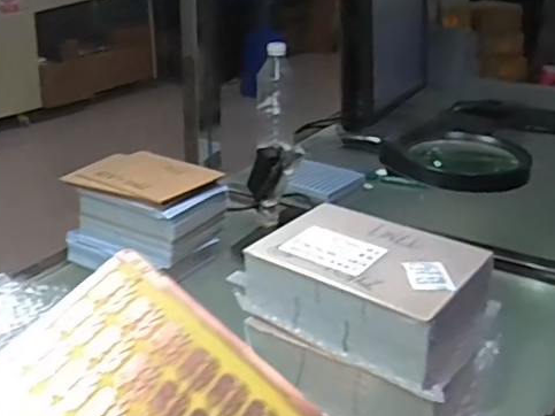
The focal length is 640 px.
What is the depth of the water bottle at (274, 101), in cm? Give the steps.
Endpoints: (274, 41), (274, 147)
Real size ≈ 19.3 cm
Apparent size = 147 − 41 = 106 px
Depth = focal length × real size / apparent size = 640 × 19.3 / 106 = 116.5 cm
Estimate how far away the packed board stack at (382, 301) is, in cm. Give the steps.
Endpoints: (244, 254), (478, 326)
Real size ≈ 19.3 cm
Apparent size = √((478 − 244)² + (326 − 254)²) = 245 px
Depth = focal length × real size / apparent size = 640 × 19.3 / 245 = 50.4 cm
